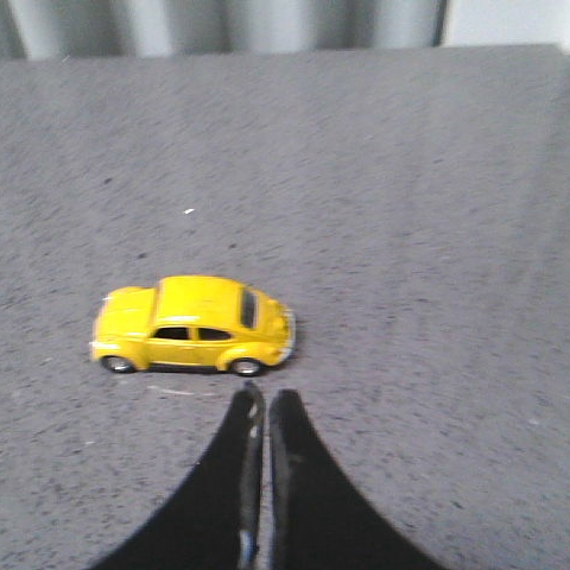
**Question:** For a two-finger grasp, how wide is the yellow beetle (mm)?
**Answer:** I'd put it at 49 millimetres.

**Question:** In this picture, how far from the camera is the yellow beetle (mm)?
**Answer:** It's about 295 millimetres away.

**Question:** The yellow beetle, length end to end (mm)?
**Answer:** It comes to about 109 millimetres.

